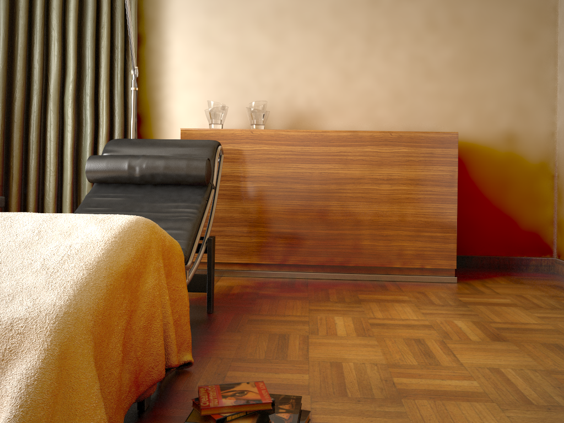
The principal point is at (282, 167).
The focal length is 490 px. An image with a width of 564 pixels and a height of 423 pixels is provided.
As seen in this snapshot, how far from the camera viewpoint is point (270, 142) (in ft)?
9.66

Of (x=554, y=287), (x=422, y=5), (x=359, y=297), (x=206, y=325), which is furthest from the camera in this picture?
(x=422, y=5)

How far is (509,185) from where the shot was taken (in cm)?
330

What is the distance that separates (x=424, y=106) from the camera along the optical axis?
3.34 m

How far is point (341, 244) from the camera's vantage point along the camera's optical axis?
292 cm

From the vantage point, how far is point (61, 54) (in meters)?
2.94

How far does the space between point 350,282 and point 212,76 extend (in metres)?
1.68

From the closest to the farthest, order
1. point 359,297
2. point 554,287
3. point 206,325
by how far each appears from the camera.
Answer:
point 206,325
point 359,297
point 554,287

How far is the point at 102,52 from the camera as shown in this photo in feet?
10.1

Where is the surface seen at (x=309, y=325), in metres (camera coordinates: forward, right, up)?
(2.03, 0.12, -0.66)

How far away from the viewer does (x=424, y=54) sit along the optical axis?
3340mm

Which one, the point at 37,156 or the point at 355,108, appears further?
the point at 355,108

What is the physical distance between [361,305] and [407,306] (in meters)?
0.22

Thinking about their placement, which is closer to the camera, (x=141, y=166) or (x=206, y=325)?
(x=206, y=325)

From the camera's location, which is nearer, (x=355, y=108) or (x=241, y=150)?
(x=241, y=150)

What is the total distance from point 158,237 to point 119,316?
0.32 meters

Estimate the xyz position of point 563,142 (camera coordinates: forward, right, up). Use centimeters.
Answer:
(321, 186, 16)

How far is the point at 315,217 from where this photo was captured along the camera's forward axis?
2927mm

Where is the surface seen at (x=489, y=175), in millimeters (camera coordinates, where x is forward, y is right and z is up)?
(3308, 1414, -56)

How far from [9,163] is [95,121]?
56 centimetres

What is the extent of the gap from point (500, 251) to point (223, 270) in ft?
6.13

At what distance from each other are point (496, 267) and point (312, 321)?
5.87 feet

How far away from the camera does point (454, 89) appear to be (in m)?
3.33
